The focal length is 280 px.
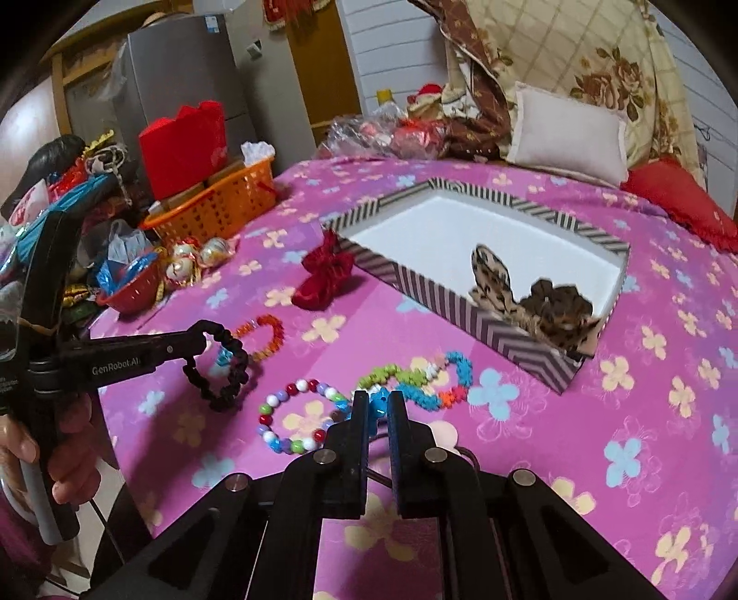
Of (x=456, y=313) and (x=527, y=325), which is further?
(x=456, y=313)

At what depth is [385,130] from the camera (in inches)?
32.87

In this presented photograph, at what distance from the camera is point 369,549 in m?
0.128

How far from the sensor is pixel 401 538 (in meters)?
0.130

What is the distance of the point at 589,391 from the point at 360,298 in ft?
0.755

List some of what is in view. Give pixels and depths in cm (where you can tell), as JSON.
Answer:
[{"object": "black scrunchie", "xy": [226, 369]}, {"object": "striped box", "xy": [442, 300], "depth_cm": 23.0}]

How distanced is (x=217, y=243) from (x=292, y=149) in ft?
4.447

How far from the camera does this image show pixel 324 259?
0.987ft

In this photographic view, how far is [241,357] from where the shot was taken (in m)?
0.218

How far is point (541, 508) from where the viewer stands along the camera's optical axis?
1.91 inches

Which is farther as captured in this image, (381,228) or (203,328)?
(381,228)

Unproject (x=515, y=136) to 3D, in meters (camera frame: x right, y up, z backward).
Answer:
(0.465, 0.616, -0.675)

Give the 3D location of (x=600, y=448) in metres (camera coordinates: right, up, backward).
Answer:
(0.156, -0.082, -0.134)

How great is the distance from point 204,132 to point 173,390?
498 millimetres

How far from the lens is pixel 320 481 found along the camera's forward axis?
6.9 centimetres

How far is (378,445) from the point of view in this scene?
0.581ft

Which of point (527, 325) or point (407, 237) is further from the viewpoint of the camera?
point (407, 237)

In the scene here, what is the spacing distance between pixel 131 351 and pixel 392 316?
21.3 centimetres
